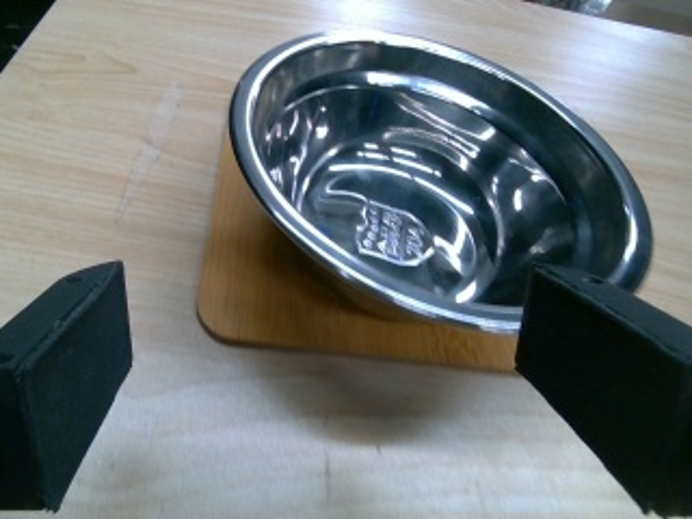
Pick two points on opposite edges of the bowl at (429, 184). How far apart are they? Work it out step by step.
Real span ≈ 13.5 cm
Edge pixels: (230, 122), (649, 245)
Apparent span = √((649 - 230)² + (245 - 122)²) = 437 px
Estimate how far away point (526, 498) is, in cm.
13.8
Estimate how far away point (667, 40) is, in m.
0.378
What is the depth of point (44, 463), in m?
0.064
